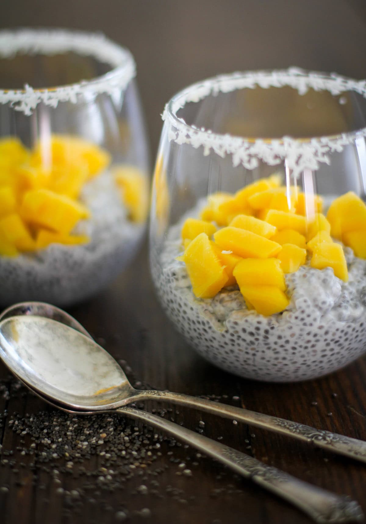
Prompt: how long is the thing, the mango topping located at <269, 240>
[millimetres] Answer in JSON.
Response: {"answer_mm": 66}

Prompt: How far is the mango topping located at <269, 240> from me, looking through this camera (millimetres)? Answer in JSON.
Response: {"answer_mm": 285}

